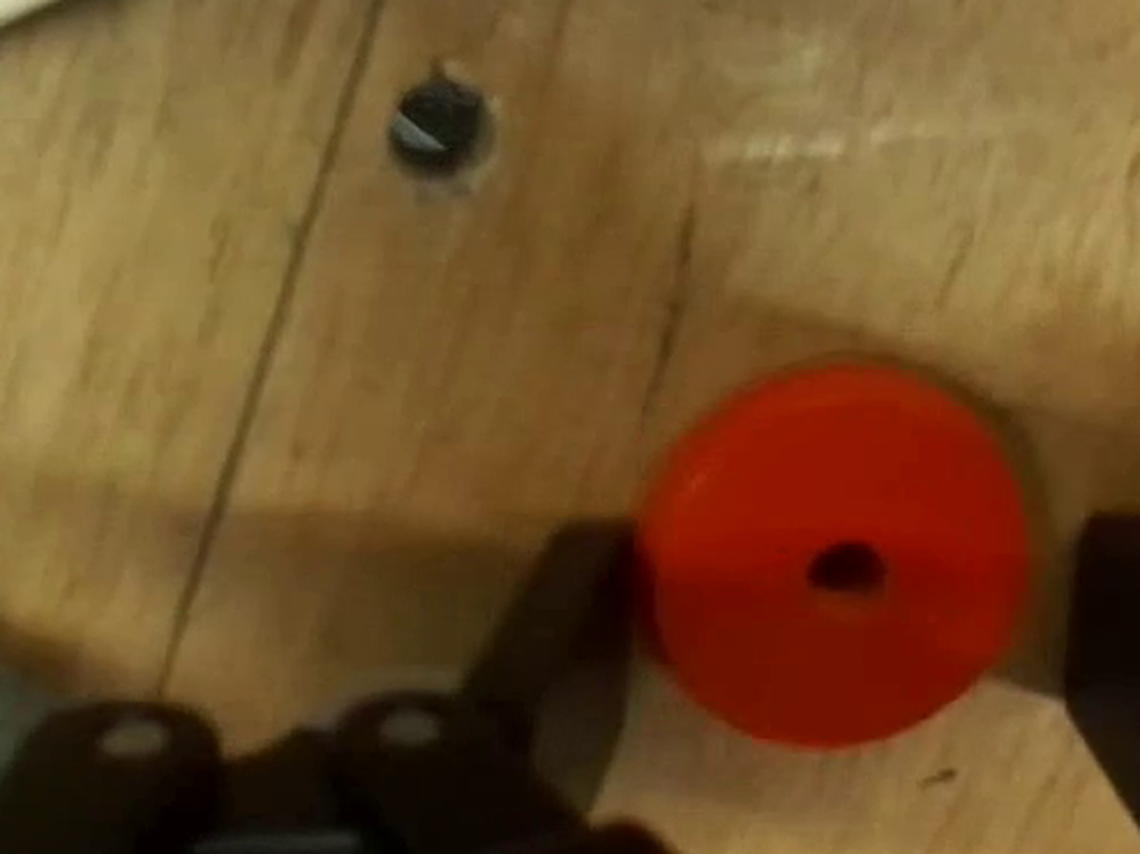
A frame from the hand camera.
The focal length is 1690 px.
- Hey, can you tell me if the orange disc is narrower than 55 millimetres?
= Yes
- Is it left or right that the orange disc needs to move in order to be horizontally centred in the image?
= left
